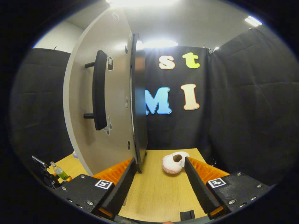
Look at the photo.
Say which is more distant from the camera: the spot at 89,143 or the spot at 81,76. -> the spot at 89,143
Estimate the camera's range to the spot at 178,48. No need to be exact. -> approx. 102 cm
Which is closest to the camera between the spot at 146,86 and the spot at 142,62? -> the spot at 142,62
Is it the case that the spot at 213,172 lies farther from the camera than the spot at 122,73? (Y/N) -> N
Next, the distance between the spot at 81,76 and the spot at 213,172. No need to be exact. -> approx. 25 cm
